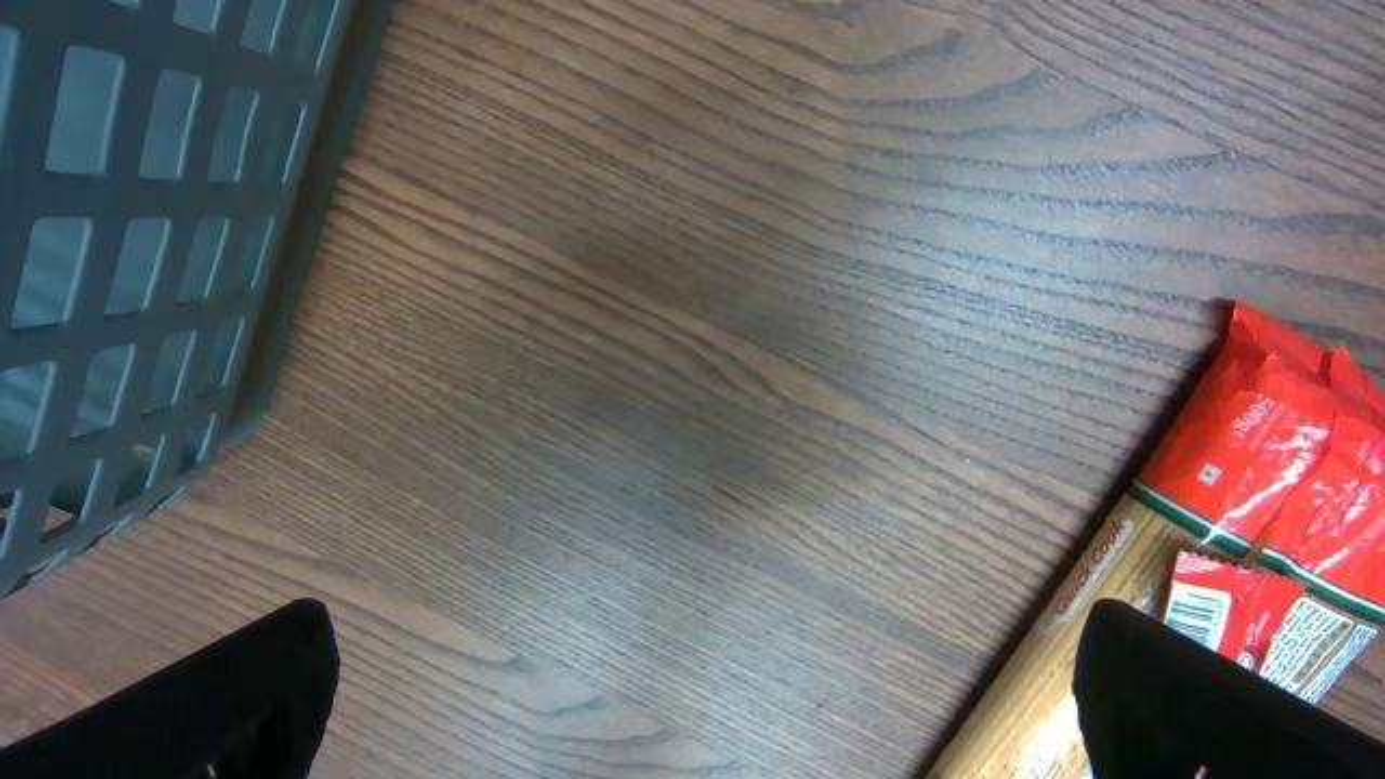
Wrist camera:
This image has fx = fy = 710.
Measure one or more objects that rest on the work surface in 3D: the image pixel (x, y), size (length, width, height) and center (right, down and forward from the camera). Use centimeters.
red snack package: [1260, 416]; [6.5, 3.3, 3.2]; [17.7, 0.9, 22.4] cm

